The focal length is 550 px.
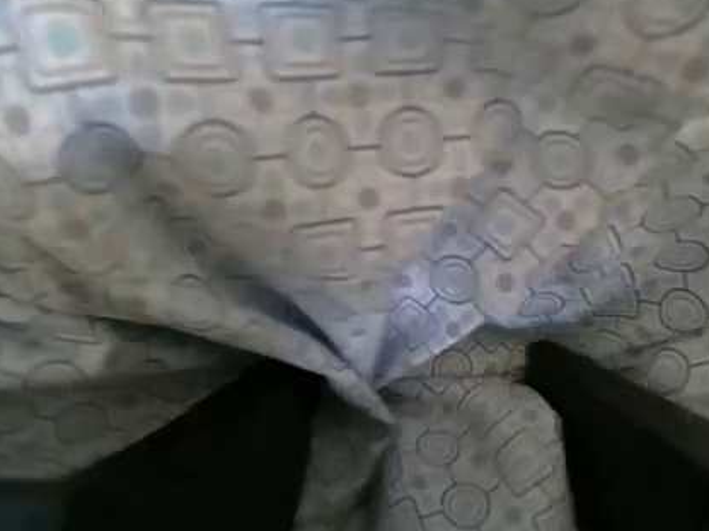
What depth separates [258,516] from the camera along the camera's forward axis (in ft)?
0.20

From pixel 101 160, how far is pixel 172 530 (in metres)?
0.06

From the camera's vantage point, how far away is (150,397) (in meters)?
0.09

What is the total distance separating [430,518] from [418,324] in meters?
0.03

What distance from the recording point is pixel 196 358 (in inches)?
3.55

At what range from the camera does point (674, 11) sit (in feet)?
0.28

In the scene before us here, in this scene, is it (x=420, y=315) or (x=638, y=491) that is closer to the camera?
(x=638, y=491)

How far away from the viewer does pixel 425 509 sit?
8.4cm

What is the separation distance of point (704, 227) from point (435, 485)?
62 mm

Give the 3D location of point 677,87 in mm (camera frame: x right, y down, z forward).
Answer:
(52, -29, 87)

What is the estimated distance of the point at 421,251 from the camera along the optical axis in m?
0.09

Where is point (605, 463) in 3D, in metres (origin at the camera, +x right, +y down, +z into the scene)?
(0.034, 0.026, 0.072)

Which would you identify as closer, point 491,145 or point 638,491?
point 638,491

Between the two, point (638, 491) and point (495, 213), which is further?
point (495, 213)

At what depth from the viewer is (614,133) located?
89 mm

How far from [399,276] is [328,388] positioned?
0.074 ft

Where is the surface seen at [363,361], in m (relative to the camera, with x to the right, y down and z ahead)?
(0.002, 0.015, 0.089)

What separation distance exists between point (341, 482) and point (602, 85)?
0.08m

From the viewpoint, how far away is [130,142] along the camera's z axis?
8.0cm

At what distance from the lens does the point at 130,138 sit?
8.0 cm
